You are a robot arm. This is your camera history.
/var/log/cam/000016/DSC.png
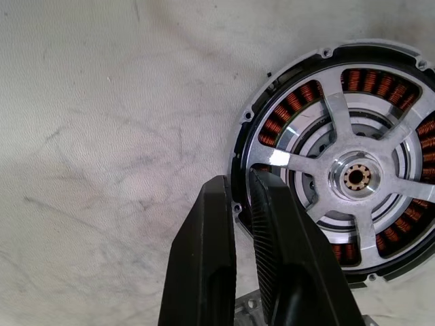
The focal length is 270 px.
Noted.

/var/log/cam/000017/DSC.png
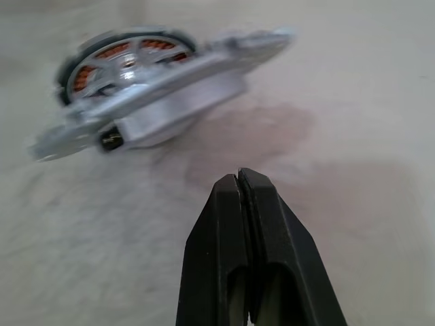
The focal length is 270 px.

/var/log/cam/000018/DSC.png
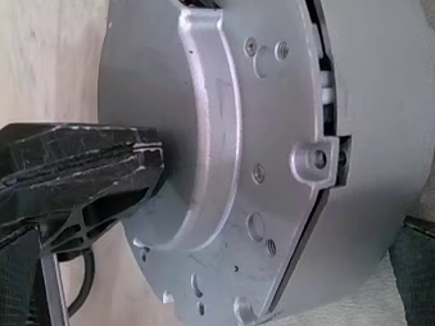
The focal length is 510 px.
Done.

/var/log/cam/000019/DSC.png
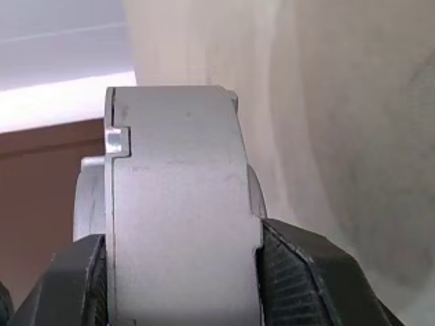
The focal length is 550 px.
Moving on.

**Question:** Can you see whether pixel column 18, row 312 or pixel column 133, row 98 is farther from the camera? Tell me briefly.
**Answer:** pixel column 133, row 98

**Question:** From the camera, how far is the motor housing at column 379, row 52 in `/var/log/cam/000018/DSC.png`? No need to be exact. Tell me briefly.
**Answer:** Around 0.09 m.

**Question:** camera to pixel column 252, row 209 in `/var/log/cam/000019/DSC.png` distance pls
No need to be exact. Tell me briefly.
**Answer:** 0.09 m from the camera.

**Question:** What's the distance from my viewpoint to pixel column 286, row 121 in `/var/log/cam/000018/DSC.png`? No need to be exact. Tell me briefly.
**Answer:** Roughly 0.09 m.

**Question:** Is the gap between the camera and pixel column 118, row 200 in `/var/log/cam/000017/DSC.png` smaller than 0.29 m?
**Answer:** Yes.

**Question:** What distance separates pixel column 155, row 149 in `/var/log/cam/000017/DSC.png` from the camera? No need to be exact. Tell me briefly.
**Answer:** Roughly 0.16 m.

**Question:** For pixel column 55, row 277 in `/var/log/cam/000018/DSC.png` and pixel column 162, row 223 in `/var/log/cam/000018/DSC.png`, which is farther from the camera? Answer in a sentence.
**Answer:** Pixel column 55, row 277 in `/var/log/cam/000018/DSC.png` is further.

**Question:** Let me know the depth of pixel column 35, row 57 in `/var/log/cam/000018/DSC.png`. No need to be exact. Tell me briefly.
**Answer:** 0.32 m or so.

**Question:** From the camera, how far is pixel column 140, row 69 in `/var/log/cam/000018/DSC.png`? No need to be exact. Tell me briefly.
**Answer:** Around 0.12 m.

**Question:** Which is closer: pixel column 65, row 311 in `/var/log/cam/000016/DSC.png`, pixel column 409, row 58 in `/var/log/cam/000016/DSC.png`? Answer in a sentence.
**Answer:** Pixel column 409, row 58 in `/var/log/cam/000016/DSC.png` is closest.

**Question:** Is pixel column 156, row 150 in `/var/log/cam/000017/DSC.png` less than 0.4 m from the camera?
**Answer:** Yes.

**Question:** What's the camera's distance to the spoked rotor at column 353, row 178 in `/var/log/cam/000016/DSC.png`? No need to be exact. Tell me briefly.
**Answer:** 0.11 m, roughly.

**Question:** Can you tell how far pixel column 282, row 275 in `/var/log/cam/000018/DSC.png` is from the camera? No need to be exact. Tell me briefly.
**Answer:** Approximately 0.09 m.

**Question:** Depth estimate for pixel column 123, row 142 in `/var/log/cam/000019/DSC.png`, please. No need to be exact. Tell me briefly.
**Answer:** 0.10 m, roughly.

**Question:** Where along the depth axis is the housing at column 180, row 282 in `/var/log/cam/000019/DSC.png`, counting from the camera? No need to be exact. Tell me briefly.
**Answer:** About 0.09 m from the camera.

